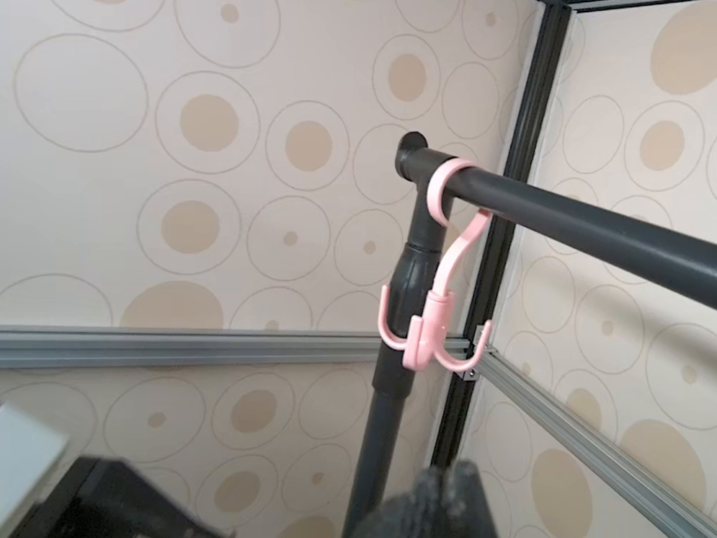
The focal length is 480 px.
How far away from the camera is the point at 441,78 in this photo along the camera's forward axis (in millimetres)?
640

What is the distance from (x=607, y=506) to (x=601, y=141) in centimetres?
43.0

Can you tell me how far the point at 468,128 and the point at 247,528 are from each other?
61.4 cm

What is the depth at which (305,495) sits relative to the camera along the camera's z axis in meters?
0.774

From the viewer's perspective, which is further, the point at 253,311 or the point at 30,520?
the point at 253,311

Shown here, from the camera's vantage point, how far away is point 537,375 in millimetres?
683

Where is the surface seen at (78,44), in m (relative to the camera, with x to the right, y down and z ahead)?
(-0.256, -0.199, 0.488)

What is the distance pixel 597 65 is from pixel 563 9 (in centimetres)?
10.9

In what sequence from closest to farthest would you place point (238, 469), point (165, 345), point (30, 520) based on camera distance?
point (30, 520)
point (165, 345)
point (238, 469)

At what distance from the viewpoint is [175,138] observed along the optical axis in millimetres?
544

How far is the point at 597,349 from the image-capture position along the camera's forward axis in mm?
591

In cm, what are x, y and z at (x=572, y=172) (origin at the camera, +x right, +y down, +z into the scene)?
(30.7, -12.8, 64.1)

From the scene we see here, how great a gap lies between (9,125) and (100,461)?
38.2 centimetres

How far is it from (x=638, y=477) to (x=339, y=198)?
468 mm

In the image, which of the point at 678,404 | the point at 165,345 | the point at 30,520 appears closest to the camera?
the point at 30,520

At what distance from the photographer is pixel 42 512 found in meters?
0.219

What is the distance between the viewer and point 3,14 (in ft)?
1.518

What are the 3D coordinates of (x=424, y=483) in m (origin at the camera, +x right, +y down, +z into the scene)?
(0.013, 0.035, 0.089)

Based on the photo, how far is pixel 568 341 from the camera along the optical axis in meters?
0.637

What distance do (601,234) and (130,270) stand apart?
520 millimetres

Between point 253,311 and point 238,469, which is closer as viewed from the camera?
point 253,311

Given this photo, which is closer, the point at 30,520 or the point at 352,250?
the point at 30,520

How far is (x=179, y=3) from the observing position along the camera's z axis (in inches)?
19.76
